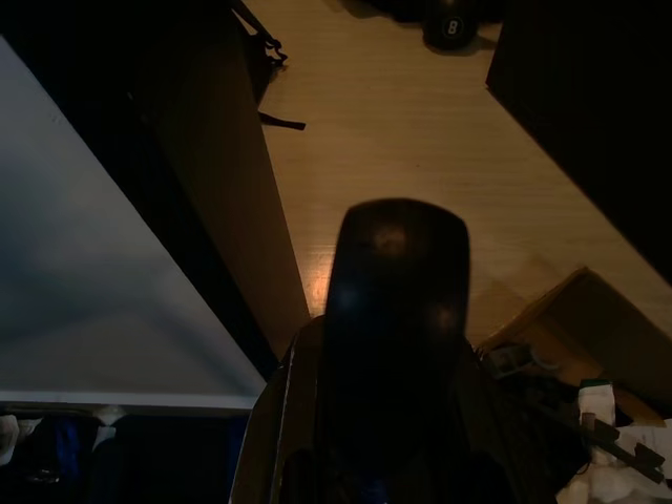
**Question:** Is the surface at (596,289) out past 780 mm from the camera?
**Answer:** no

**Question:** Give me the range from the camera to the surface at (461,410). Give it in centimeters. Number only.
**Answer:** 6.8

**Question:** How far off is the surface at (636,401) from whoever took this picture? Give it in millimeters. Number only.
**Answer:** 597

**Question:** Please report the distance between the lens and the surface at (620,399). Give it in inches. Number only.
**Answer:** 23.7

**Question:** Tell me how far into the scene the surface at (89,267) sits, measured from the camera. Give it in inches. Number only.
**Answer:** 9.5

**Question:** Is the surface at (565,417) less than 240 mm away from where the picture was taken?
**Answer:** no

